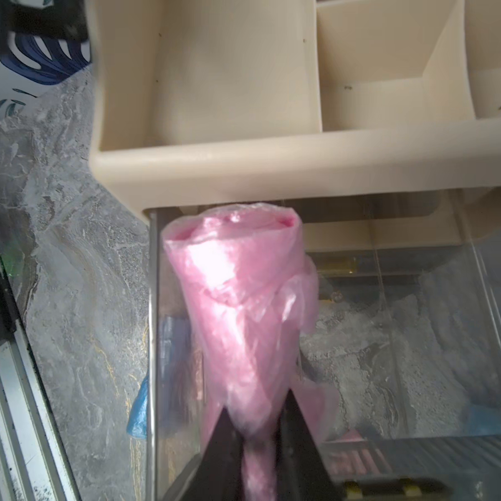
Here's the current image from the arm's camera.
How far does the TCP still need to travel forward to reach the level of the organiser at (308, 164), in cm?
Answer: 4 cm.
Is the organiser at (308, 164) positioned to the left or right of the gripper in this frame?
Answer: Right.
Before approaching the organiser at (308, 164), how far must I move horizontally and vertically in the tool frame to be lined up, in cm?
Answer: 2 cm to the right / 7 cm up.
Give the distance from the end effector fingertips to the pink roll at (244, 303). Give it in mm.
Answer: 42 mm.
